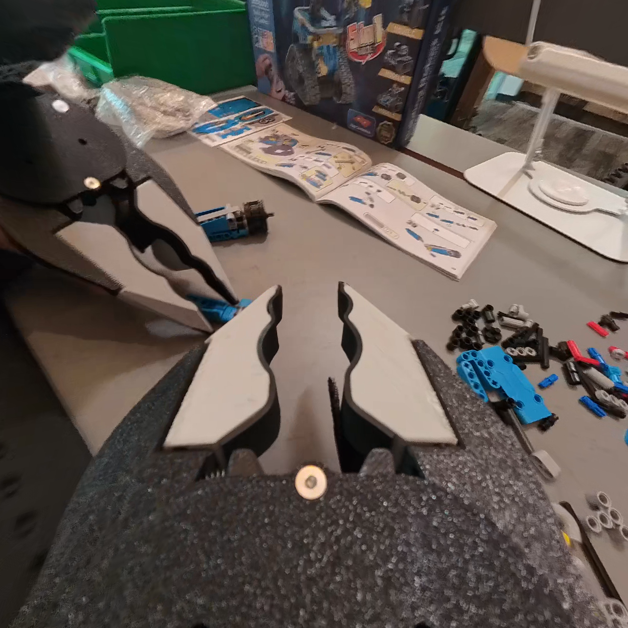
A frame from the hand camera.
sensor-to-point (138, 286) distance	16.2 cm
nearest pick (point (625, 227), point (598, 375))	point (598, 375)
point (532, 582) camera range	4.0 cm
distance camera to point (308, 39)	39.6 cm
depth at point (76, 457)	14.6 cm
